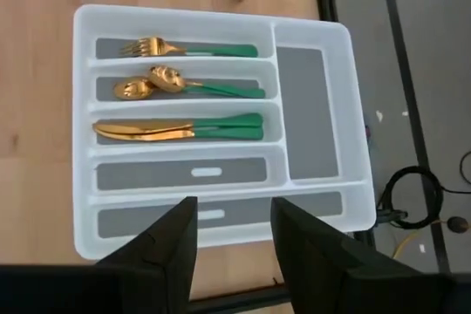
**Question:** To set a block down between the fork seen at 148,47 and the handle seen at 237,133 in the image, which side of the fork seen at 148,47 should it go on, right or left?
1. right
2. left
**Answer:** 1

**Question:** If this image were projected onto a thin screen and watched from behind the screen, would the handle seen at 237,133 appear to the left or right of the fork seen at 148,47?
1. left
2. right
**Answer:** 1

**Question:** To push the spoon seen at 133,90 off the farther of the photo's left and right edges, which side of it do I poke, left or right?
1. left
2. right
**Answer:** 1

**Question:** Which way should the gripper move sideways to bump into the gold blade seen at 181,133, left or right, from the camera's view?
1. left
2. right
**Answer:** 1

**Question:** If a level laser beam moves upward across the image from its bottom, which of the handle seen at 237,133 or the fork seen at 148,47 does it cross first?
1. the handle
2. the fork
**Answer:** 1

